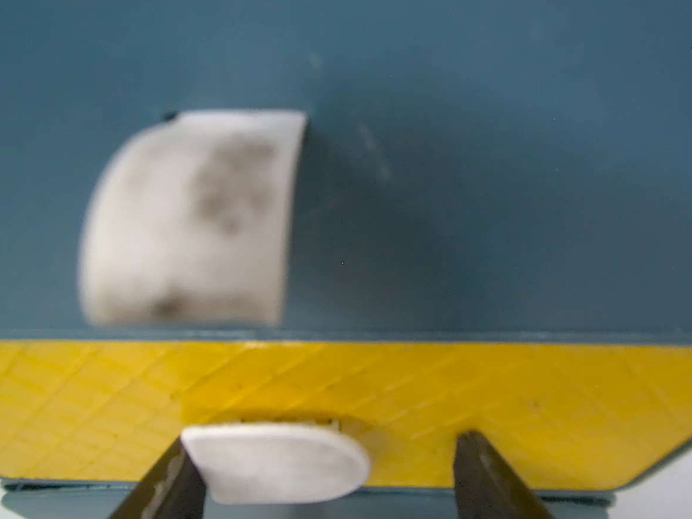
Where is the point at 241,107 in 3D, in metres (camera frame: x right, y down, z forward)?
(-0.013, -0.017, 0.046)

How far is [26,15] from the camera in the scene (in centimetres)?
4.1

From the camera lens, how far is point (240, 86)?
44 millimetres

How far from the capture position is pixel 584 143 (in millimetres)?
49

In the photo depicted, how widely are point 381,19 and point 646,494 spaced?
23.6 centimetres

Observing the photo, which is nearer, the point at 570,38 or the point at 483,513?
the point at 570,38

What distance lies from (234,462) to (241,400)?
0.59 inches

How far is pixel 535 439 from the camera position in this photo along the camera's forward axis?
9.6 centimetres

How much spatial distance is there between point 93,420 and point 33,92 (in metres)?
0.07

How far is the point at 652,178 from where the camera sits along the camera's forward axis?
0.05 meters

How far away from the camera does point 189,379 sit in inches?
3.09

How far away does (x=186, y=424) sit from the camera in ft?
0.29

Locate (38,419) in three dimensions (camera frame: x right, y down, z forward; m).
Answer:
(-0.072, 0.035, 0.091)

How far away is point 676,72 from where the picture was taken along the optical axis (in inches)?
1.76

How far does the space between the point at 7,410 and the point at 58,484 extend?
3.8 centimetres

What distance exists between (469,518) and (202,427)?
0.210 feet

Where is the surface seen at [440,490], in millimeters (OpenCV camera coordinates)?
(25, 57, 112)

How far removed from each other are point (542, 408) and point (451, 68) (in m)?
0.07

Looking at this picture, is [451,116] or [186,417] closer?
[451,116]

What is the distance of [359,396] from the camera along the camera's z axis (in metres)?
0.08
